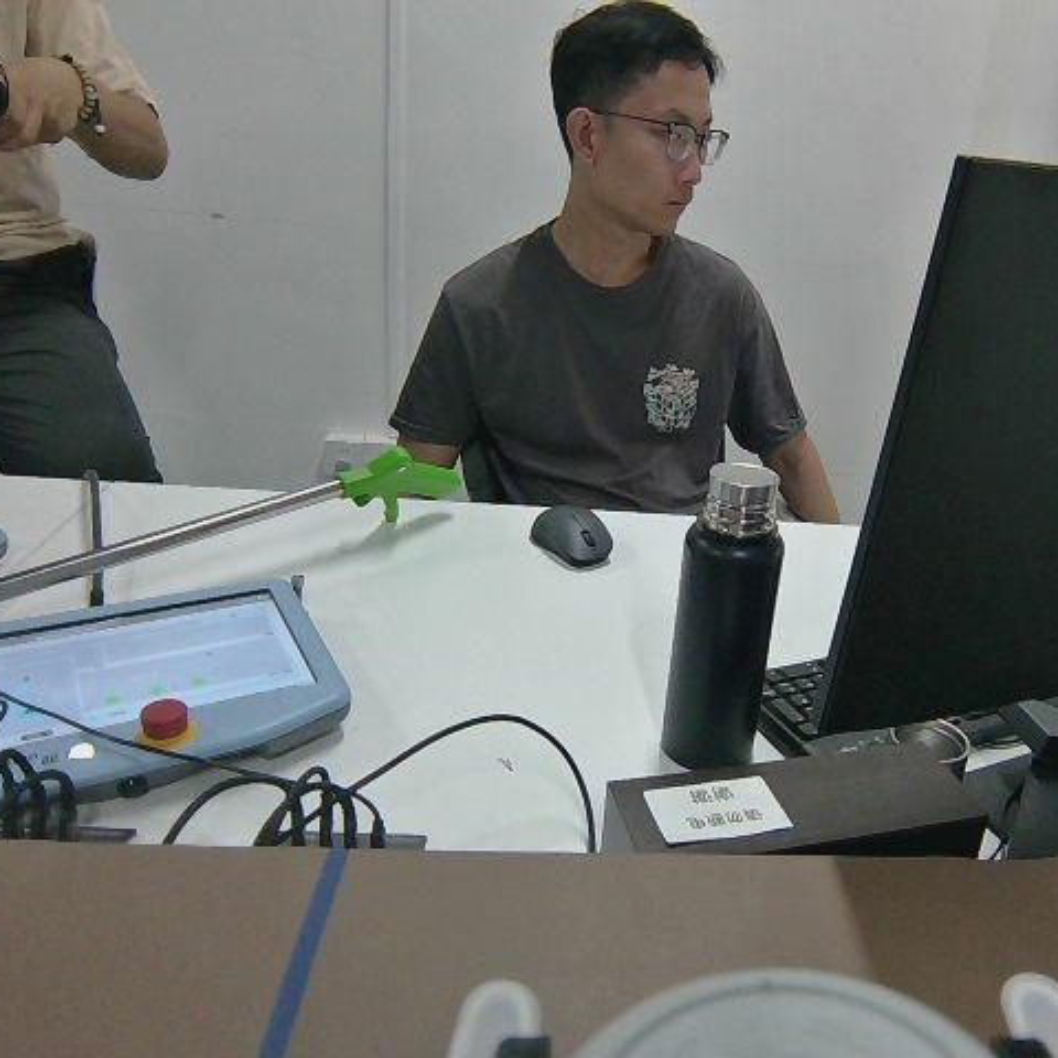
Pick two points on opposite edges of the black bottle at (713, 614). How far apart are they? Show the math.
True size: about 6.6 cm
Opposite edges: (677, 609), (770, 624)
Size in the image = sqrt((770 - 677)^2 + (624 - 609)^2) = 94 px
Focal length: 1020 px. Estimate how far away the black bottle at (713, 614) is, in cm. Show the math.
Depth = focal length * true size / size in the image = 1020 * 6.6 / 94 = 71.6 cm
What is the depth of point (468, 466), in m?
1.48
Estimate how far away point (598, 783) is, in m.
0.73
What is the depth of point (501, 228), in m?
2.22
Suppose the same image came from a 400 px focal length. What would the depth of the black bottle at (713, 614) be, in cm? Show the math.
Depth = focal length * true size / size in the image = 400 * 6.6 / 94 = 28.1 cm
